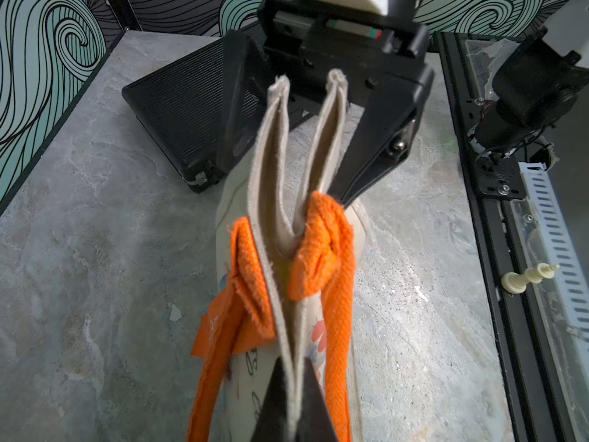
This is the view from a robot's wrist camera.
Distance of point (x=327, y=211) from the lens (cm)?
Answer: 8.2 cm from the camera.
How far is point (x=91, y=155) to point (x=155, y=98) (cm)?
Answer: Straight line: 15.3 cm.
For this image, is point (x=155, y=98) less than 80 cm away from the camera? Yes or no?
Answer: yes
